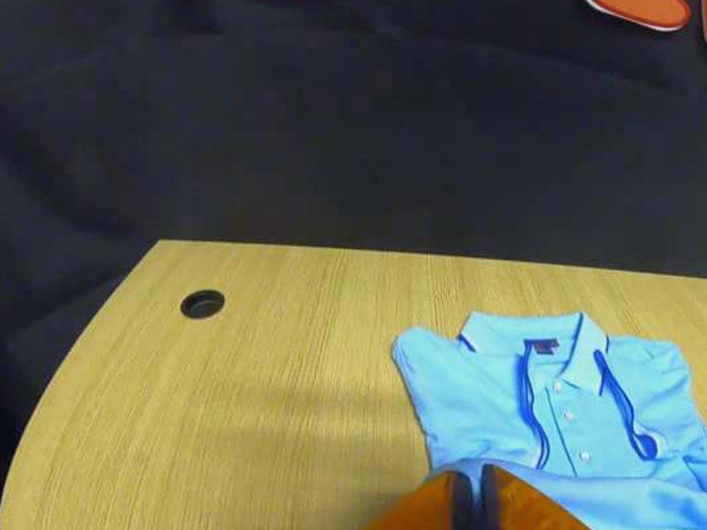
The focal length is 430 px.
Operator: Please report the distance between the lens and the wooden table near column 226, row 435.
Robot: 35.1 centimetres.
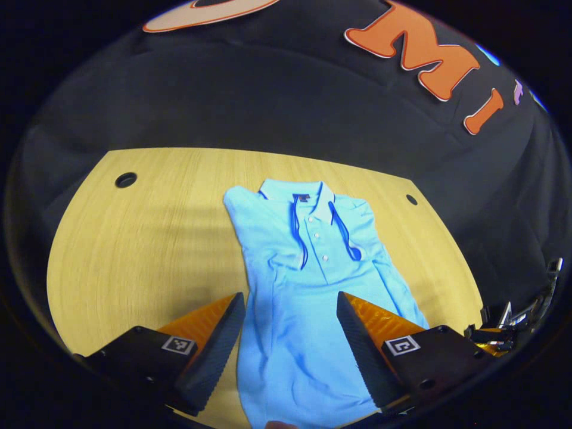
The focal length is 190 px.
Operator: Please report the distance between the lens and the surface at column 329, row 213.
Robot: 39.5 centimetres.
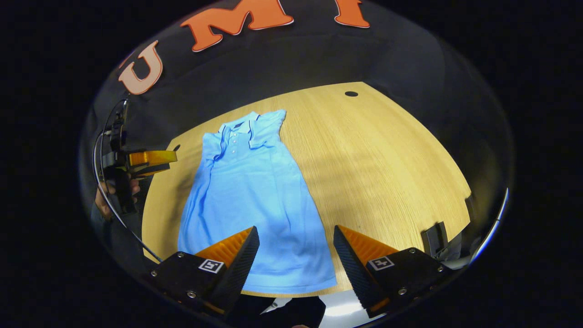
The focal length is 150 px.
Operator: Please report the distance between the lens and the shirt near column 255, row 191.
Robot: 28.9 centimetres.
